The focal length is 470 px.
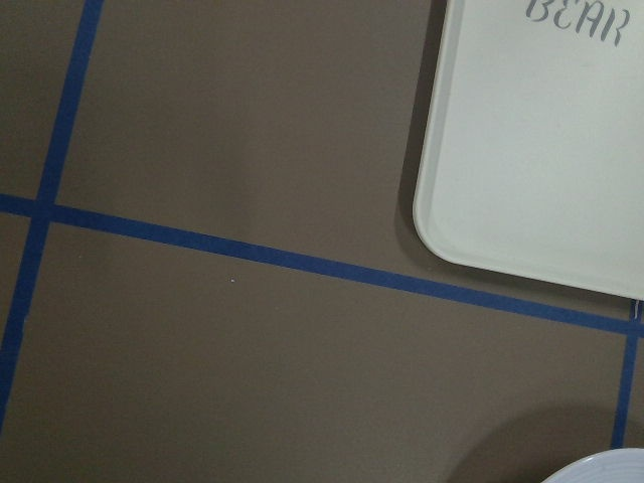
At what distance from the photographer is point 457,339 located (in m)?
0.308

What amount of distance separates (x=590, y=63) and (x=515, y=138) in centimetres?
8.4

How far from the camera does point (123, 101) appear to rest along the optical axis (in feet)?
0.907

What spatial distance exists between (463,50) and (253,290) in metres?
0.213

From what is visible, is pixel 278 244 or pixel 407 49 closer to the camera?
pixel 278 244

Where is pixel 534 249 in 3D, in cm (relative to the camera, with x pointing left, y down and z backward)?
(-14.5, 0.3, -31.9)

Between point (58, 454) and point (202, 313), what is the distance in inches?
4.32

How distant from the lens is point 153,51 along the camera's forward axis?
281mm

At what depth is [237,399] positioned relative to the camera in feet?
0.921

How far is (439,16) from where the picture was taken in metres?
0.316

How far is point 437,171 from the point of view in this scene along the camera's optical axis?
0.308 m

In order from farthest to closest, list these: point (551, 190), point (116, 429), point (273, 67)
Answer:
point (551, 190) → point (273, 67) → point (116, 429)

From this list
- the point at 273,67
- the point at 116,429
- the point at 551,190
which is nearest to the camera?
the point at 116,429

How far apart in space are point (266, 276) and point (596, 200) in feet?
0.779

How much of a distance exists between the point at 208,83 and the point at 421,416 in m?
0.248

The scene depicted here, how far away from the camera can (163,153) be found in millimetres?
279

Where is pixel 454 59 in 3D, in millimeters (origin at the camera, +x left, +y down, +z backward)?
(-89, -124, -314)

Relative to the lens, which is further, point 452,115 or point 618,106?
point 618,106

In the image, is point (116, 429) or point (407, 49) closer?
point (116, 429)

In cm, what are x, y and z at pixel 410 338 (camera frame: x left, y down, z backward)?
(-5.6, 6.1, -30.2)

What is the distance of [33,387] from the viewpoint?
0.855 feet

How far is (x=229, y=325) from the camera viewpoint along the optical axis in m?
0.282

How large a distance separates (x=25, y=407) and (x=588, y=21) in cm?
44.4
